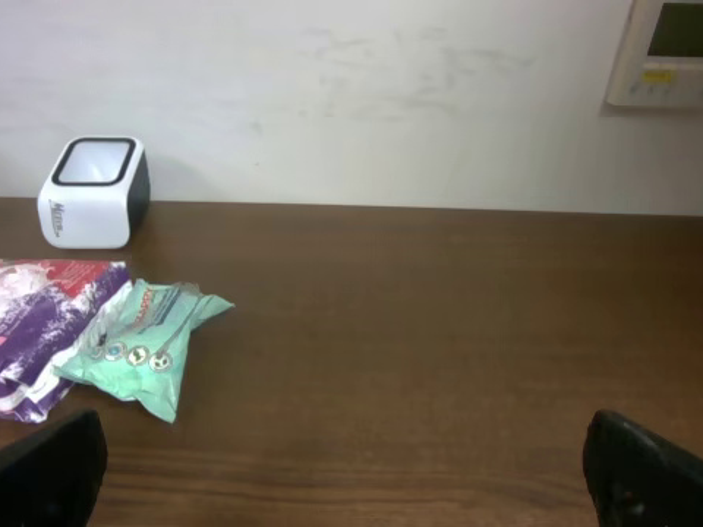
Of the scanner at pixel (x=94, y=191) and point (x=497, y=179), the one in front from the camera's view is the scanner at pixel (x=94, y=191).
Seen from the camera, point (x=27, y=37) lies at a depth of 20.4in.
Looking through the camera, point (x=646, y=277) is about 19.7in away.
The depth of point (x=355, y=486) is 10.7in.
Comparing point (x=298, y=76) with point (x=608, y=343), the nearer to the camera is point (x=608, y=343).
